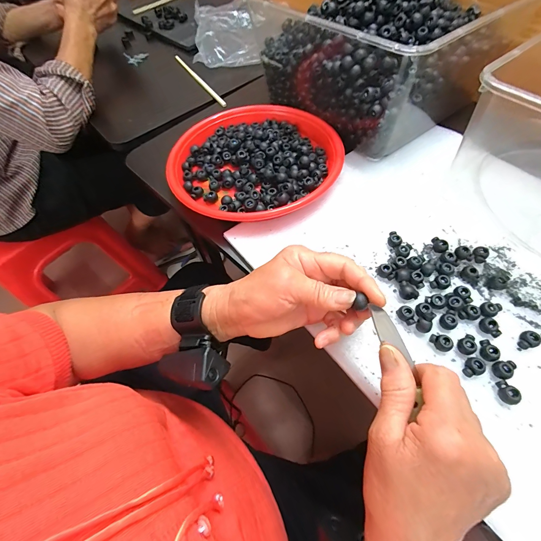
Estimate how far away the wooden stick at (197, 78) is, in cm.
57.0
